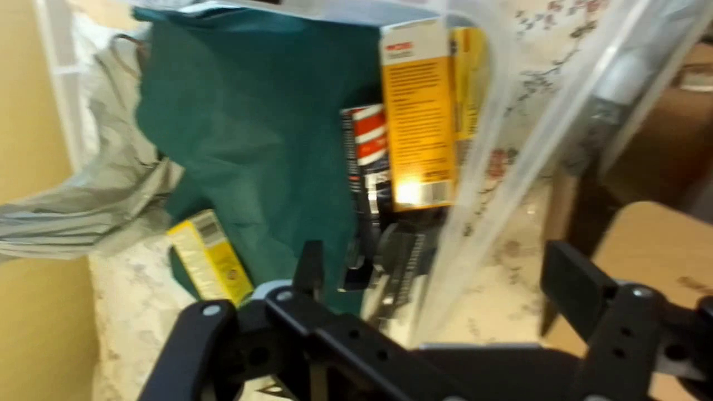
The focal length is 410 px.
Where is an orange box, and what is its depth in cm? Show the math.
Location: (421, 120)
Edges: (413, 22), (426, 208)
Size in pixels = √((426 − 413)² + (208 − 22)²) = 186 px
Actual size ≈ 13.6 cm
Distance = focal length × actual size / size in pixels = 410 × 13.6 / 186 = 30.0 cm
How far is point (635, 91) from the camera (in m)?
0.347
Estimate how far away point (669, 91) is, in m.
0.368
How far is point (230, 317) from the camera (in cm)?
10.3
